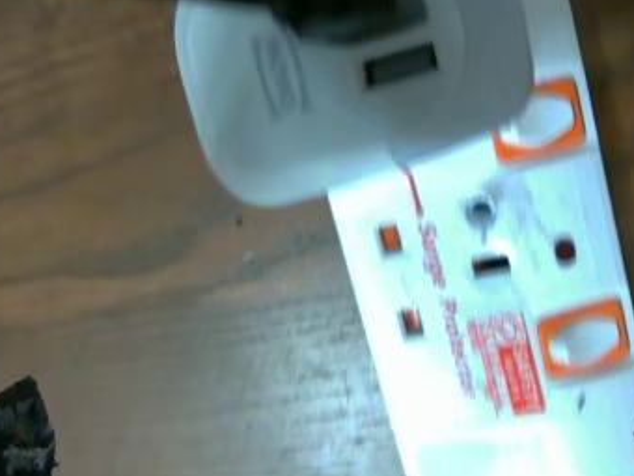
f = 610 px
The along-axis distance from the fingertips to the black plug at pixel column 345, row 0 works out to 1.0cm.
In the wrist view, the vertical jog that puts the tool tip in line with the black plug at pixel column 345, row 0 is 6.1cm up.
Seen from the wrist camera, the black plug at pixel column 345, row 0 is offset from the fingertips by 0.3cm to the right.
